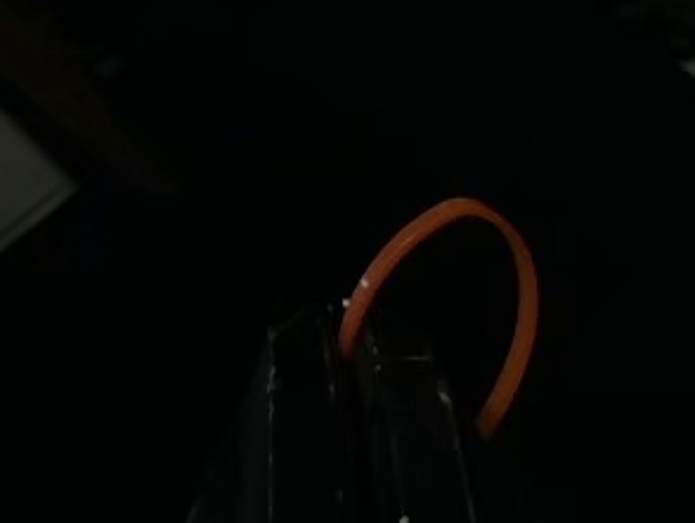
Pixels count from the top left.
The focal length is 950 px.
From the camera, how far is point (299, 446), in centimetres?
8.0 centimetres
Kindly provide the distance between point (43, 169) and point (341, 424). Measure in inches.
34.0 inches
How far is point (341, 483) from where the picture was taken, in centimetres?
7.7 centimetres
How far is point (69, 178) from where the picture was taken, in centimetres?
88.4 centimetres
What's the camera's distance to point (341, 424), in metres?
0.082 metres
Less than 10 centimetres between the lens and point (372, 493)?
Yes
